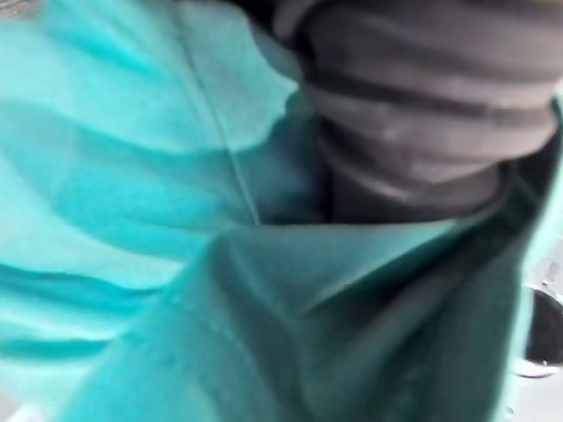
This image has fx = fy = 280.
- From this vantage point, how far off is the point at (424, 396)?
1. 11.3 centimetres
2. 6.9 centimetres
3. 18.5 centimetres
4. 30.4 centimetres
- 2. 6.9 centimetres
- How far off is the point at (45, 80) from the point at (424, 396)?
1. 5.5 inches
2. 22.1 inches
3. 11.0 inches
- 1. 5.5 inches
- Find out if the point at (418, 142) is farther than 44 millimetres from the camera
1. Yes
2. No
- 1. Yes
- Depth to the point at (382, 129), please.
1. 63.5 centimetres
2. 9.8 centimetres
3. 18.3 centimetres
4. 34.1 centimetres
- 2. 9.8 centimetres
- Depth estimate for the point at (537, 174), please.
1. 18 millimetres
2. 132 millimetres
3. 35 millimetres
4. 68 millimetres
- 4. 68 millimetres
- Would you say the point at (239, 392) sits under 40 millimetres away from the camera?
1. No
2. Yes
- 1. No
